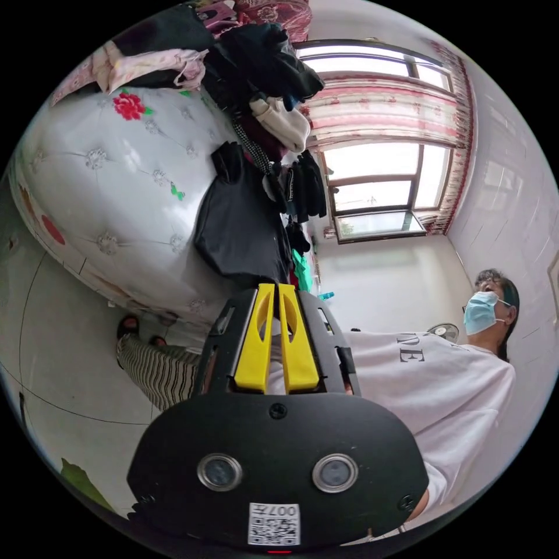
Question: Between the spot at pixel (x=218, y=198) and the spot at pixel (x=195, y=256), what's closest to the camera?
Answer: spot at pixel (x=195, y=256)

Question: Of the two, the spot at pixel (x=153, y=248) and the spot at pixel (x=186, y=270), which one is farther back?
Answer: spot at pixel (x=186, y=270)

Question: Check whether the distance from the camera to the spot at pixel (x=167, y=193) exceeds 0.4 m. Write 1 for yes and 0 for no.
Answer: 0

Question: What distance separates the spot at pixel (x=299, y=359) from the camera in meters?
Answer: 0.070

Question: I'm wondering how far the spot at pixel (x=138, y=285) is from the spot at pixel (x=186, y=270). (in meters)
Answer: 0.078

Question: Tell me how far into the scene the spot at pixel (x=138, y=285) sits, measured from the camera. (in meters)
Answer: 0.175

